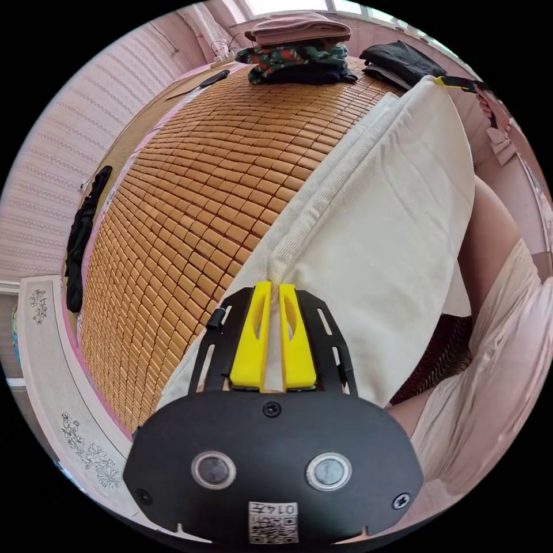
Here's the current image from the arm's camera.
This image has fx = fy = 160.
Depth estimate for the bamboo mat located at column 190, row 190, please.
~27.4 centimetres
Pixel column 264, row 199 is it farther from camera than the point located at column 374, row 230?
yes
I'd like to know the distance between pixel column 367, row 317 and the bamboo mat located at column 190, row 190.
~38.3 centimetres
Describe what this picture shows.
A black gripper with yellow fingers holds a cream-coloured cloth over a bed covered with a brown tiled mat, with a stack of folded fabrics at the far end.
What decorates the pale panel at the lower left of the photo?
It has grey floral line designs on it.
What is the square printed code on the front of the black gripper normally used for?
Being scanned for information
